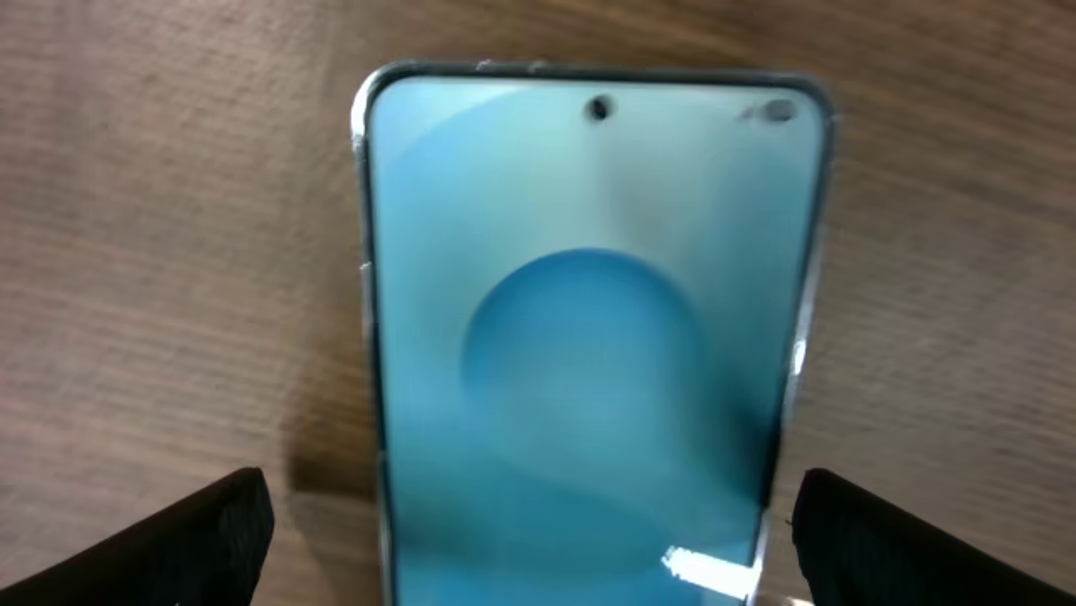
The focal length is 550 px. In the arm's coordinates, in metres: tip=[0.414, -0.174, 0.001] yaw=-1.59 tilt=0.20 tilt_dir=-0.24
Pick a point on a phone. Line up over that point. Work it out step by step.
Phone: pixel (592, 202)
Spot straight below the gripper: (533, 497)
Offset right in the image ≈ 0.009 m
Offset up in the image ≈ 0.051 m
Image right, in the arm's axes = (cos(yaw), sin(yaw)) = (cos(-1.59), sin(-1.59)) = (-0.019, -1.000)
Image up, in the arm's axes = (-sin(yaw), cos(yaw)) = (1.000, -0.019)
Move = offset right × image right + offset up × image up = 0.009 × (-0.019, -1.000) + 0.051 × (1.000, -0.019) = (0.051, -0.010) m
Target = tip + move = (0.414, -0.174) + (0.051, -0.010) = (0.465, -0.184) m
Distance to move = √(0.051² + (-0.010)²) = 0.052 m
Already lined up (within 0.02 m)? 0.052 ≥ 0.02, so no
